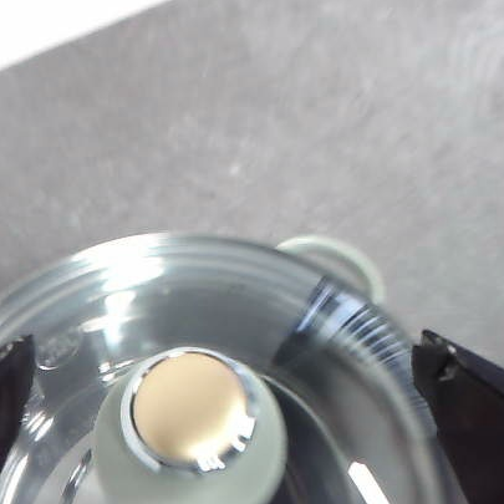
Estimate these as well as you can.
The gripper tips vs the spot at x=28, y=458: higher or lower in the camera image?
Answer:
higher
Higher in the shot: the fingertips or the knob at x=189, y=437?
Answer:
the fingertips
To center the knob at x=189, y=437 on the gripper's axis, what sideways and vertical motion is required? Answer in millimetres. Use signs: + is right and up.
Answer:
-12, -56
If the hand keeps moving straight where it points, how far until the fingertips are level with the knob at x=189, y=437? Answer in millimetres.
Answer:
38
